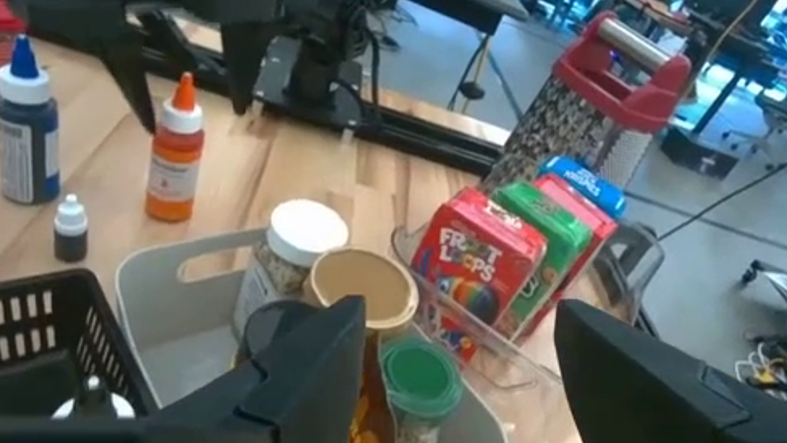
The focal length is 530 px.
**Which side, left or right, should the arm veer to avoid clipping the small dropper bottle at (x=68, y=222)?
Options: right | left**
right

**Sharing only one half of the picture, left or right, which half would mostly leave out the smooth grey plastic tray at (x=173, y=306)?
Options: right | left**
right

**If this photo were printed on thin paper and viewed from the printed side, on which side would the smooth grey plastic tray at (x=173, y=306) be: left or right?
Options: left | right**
left

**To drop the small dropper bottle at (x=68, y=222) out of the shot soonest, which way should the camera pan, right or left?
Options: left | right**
right

